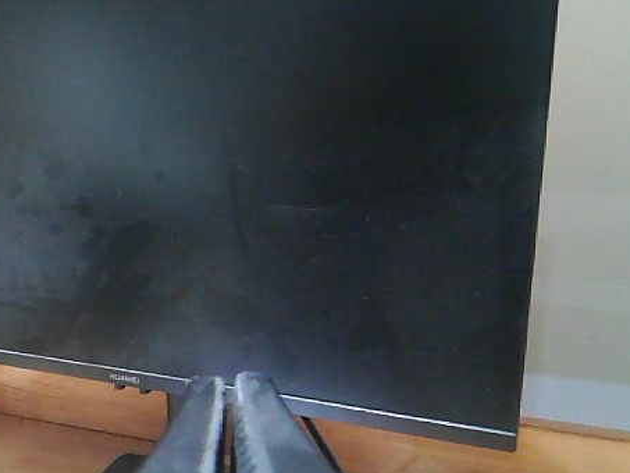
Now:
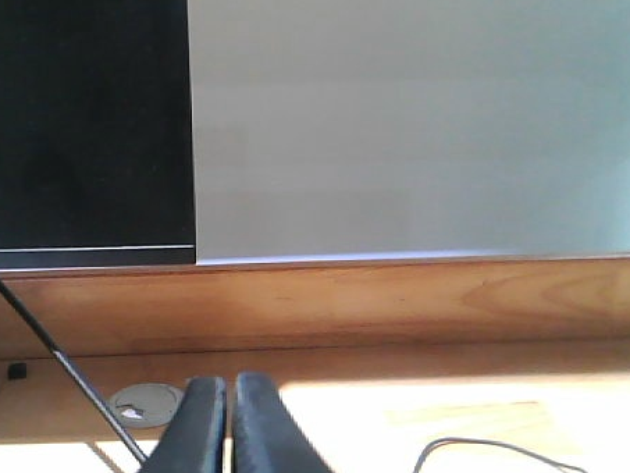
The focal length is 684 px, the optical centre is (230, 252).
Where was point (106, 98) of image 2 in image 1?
[440, 278]
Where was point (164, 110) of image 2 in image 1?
[501, 296]
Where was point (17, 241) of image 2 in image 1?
[334, 396]
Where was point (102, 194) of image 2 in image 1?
[423, 366]
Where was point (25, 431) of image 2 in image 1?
out of view
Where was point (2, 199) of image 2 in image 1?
[326, 356]
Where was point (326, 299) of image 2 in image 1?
out of view
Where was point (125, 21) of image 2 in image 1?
[471, 209]
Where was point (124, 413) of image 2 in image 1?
out of view
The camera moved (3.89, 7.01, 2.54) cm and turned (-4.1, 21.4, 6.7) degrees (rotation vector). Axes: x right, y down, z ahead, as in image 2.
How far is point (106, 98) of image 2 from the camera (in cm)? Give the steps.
Same point in image 1: (440, 278)
Lens distortion: small
Corrected for the turn = (440, 278) rotated by (4.1, -21.4, -6.7) degrees = (177, 220)
Parallax in y = 220 - 98 = 122 px
Pixels from centre = 220 - 252 = -32 px
Depth = (focal length * move down - pixels from centre * move ahead) / parallax = (684 * 7.01 - (-32) * 2.54) / 122 = (4794.84 - (-81.28)) / 122 = 4876.12 / 122 = 40.0 cm
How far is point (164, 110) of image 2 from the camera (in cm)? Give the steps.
Same point in image 1: (501, 296)
Lens distortion: small
Corrected for the turn = (501, 296) rotated by (4.1, -21.4, -6.7) degrees = (233, 230)
Parallax in y = 230 - 110 = 120 px
Pixels from centre = 230 - 252 = -22 px
Depth = (focal length * move down - pixels from centre * move ahead) / parallax = (684 * 7.01 - (-22) * 2.54) / 120 = (4794.84 - (-55.88)) / 120 = 4850.72 / 120 = 40.4 cm
